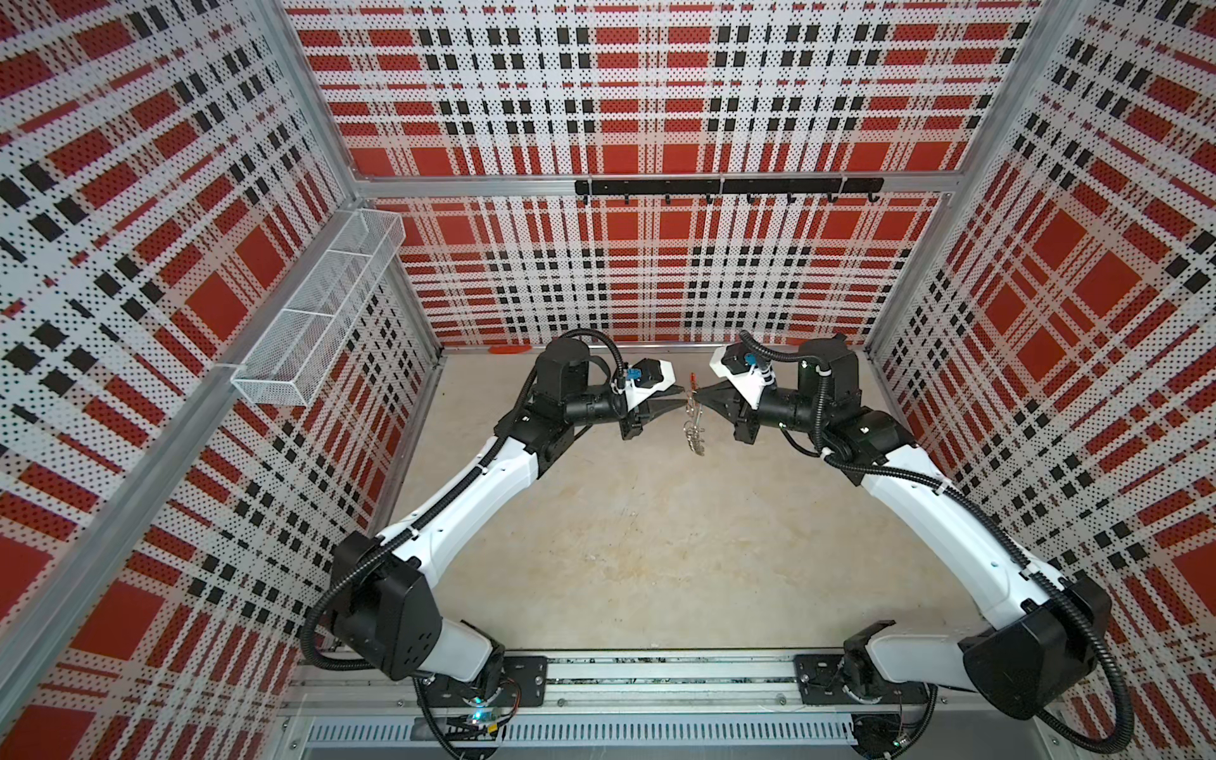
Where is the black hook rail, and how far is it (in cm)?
(709, 188), 91.1 cm
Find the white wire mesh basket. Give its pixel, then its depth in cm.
(295, 355), 71.0 cm
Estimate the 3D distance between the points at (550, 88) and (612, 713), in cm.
104.0
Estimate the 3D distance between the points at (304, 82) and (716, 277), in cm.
87.3
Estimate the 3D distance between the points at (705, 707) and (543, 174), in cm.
99.6
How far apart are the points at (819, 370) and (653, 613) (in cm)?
53.7
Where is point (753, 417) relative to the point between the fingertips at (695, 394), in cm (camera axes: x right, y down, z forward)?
7.2, 3.1, -6.9
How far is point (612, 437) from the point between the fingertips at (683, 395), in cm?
12.5
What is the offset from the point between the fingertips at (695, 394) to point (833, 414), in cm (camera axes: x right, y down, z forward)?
14.9, 2.3, -14.4
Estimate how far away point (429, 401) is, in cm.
115.7
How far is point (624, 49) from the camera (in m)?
0.76
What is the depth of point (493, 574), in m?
0.88
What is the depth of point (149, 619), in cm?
54.8
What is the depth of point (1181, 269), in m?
0.57
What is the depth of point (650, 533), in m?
0.92
